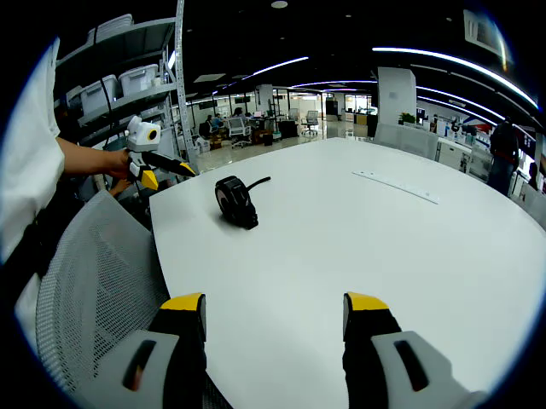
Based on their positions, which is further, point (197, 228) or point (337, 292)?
point (197, 228)

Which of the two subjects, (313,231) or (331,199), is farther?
(331,199)

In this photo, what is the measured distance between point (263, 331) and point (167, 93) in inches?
54.08

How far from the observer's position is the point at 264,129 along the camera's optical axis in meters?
4.819

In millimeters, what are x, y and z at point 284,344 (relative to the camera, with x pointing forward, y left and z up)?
(154, -9, -145)

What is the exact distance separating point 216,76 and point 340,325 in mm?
5965

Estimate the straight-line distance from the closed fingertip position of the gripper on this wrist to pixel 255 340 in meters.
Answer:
0.094

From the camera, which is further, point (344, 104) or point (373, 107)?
point (344, 104)

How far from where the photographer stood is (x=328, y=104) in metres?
5.095

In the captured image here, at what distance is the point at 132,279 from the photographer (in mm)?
193

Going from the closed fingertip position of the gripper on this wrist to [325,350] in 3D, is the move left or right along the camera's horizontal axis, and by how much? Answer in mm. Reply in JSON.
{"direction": "right", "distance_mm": 48}

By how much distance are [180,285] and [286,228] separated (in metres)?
0.209

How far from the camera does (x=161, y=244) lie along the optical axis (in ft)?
1.031

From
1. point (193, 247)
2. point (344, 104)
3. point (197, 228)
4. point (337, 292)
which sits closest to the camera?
point (337, 292)

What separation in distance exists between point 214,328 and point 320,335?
0.403ft

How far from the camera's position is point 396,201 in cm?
37.5

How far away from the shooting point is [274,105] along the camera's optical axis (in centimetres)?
511.4

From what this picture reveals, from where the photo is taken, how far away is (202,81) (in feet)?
13.855

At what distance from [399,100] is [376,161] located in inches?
187.27

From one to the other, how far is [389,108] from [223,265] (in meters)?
5.366

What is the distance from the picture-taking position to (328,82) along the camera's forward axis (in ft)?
15.403

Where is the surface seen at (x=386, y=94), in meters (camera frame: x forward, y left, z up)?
(3.457, -2.983, 3.160)

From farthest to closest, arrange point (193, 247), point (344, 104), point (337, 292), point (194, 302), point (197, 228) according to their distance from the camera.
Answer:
1. point (344, 104)
2. point (197, 228)
3. point (193, 247)
4. point (337, 292)
5. point (194, 302)

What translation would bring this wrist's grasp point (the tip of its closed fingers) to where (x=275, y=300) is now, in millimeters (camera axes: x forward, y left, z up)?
(81, 4, -52)

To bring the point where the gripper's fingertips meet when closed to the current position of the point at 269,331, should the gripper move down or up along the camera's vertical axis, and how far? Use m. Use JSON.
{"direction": "down", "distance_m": 0.075}

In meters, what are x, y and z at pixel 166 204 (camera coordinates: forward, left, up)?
(0.470, 0.328, 0.016)

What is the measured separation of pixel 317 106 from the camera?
17.089 feet
